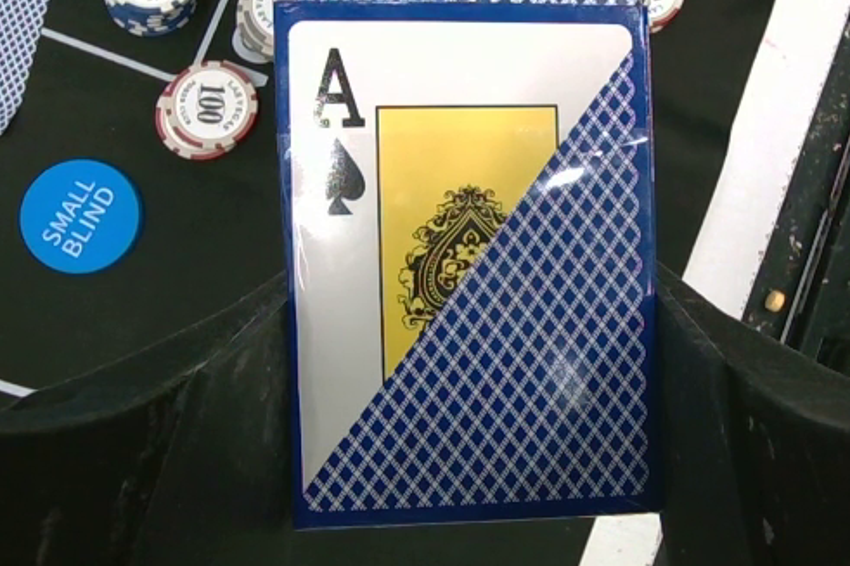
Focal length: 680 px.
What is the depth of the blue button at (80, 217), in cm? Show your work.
True size ≈ 5.1 cm
Endpoints: (19, 217), (139, 217)
Size in the image = 139 - 19 = 120 px
Depth = focal length · true size / size in the image = 680 · 5.1 / 120 = 28.9 cm
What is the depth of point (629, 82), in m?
0.116
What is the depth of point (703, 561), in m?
0.093
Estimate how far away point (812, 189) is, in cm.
33.9
